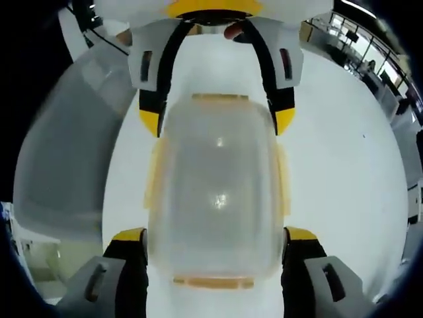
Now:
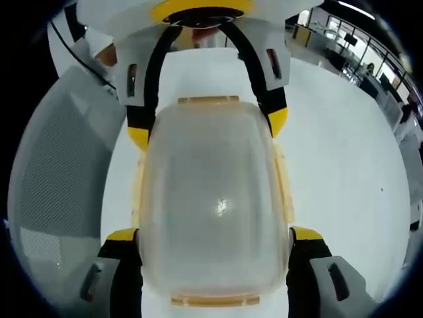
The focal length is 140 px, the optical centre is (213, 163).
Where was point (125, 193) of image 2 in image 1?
hidden
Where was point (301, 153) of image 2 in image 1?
hidden
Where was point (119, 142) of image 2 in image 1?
hidden
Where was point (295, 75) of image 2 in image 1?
hidden
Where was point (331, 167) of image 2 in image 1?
[303, 100]
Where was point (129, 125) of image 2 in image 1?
moved
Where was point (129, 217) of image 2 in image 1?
hidden
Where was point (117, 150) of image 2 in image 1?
hidden
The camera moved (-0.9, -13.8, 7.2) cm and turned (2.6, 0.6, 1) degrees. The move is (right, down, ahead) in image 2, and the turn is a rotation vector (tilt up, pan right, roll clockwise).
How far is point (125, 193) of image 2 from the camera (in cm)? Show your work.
Match in image 1: hidden, so can't triangulate
Estimated depth ≈ 16.7 cm
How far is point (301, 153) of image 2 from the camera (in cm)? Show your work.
Match in image 1: hidden, so can't triangulate
Estimated depth ≈ 18.9 cm
